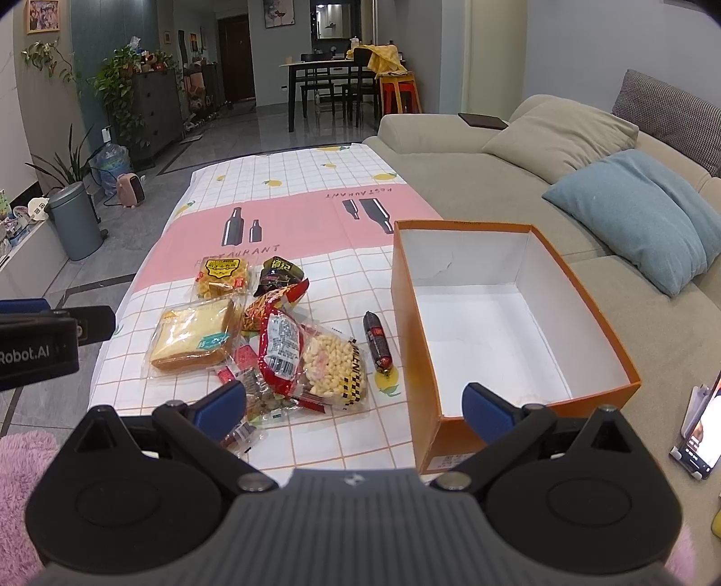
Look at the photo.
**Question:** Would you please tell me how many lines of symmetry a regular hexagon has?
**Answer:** A regular hexagon has six lines of symmetry.

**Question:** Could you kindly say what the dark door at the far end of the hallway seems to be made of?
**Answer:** Dark brown wood

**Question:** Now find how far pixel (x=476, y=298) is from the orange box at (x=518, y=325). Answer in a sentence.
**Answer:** The estimated distance from pixel (x=476, y=298) to the orange box at (x=518, y=325) is 7.8 centimetres.

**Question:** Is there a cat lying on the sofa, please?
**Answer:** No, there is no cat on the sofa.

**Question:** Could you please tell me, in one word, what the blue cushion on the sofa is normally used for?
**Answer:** Comfort

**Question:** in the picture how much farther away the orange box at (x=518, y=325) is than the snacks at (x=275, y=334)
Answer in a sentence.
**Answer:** The depth of the orange box at (x=518, y=325) exceeds that of the snacks at (x=275, y=334) by 8.2 centimetres.

